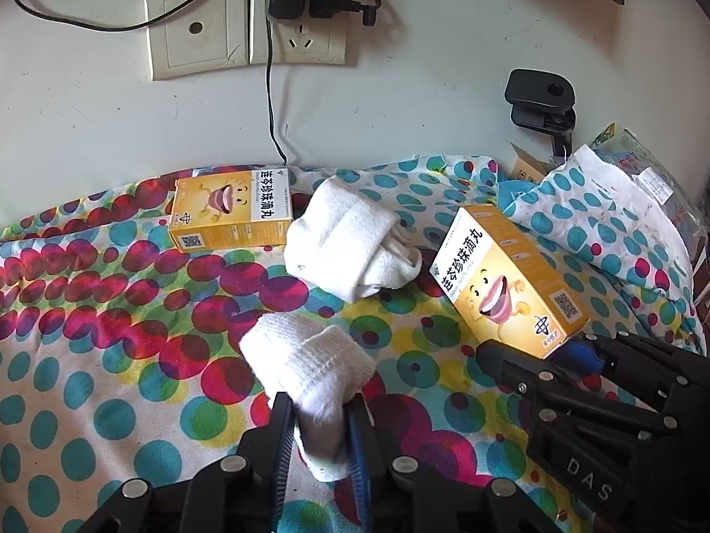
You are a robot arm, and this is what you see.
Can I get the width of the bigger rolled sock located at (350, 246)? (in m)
0.071 metres
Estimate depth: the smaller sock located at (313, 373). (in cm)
10.5 centimetres
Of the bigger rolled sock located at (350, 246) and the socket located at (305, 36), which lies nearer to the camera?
the bigger rolled sock
